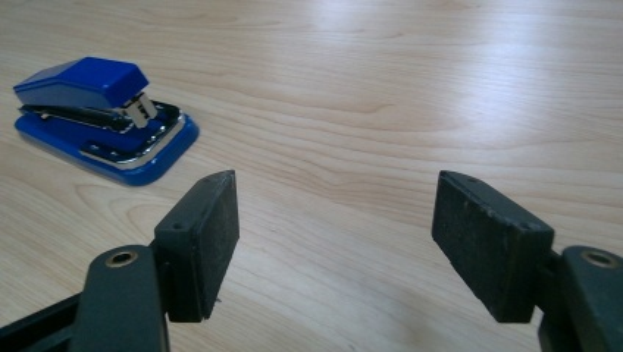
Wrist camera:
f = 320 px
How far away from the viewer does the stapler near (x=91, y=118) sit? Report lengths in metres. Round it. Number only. 0.19
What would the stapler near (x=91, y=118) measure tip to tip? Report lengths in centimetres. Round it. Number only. 11
